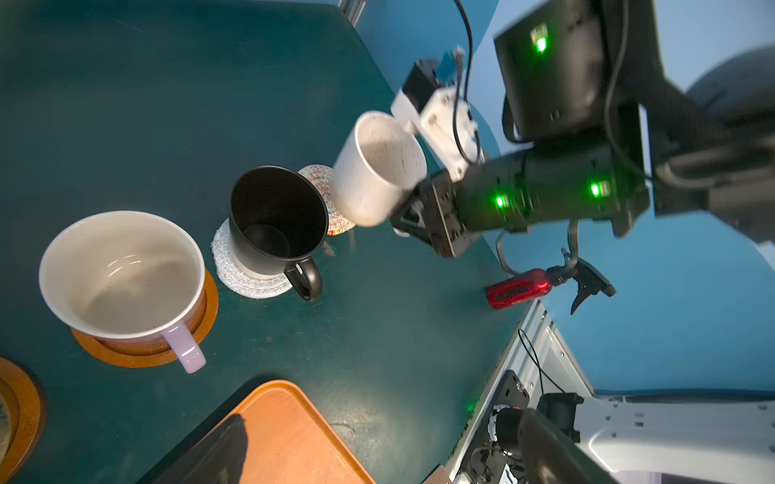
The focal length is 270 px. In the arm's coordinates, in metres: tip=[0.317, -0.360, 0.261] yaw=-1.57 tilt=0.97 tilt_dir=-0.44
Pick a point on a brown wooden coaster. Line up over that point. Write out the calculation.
Brown wooden coaster: pixel (130, 355)
Going straight down, the gripper lands at: (258, 396)
Error right in the image: about -0.111 m
Error up in the image: about 0.035 m
Image right, in the arm's axes = (cos(yaw), sin(yaw)) = (cos(-1.57), sin(-1.57)) = (0.001, -1.000)
Image up, in the arm's axes = (-sin(yaw), cos(yaw)) = (1.000, 0.001)
Move = error right * image right + error up * image up = -0.111 * (0.001, -1.000) + 0.035 * (1.000, 0.001) = (0.035, 0.111) m
Goal = tip + move = (0.317, -0.360) + (0.035, 0.111) = (0.352, -0.249) m
Distance to move = sqrt(0.035^2 + 0.111^2) = 0.116 m
Lined up already (within 0.02 m)? 0.116 >= 0.02, so no
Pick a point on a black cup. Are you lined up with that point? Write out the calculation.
Black cup: pixel (278, 214)
Going straight down, the gripper lands at: (258, 396)
Error right in the image: about -0.013 m (measured parallel to the ground, though from here the point appears right of the landing spot)
Error up in the image: about 0.178 m
Image right, in the arm's axes = (cos(yaw), sin(yaw)) = (cos(-1.57), sin(-1.57)) = (0.001, -1.000)
Image up, in the arm's axes = (-sin(yaw), cos(yaw)) = (1.000, 0.001)
Move = error right * image right + error up * image up = -0.013 * (0.001, -1.000) + 0.178 * (1.000, 0.001) = (0.178, 0.013) m
Goal = tip + move = (0.317, -0.360) + (0.178, 0.013) = (0.495, -0.347) m
Distance to move = sqrt(0.178^2 + 0.013^2) = 0.178 m
Lined up (within 0.02 m)? 0.178 >= 0.02, so no
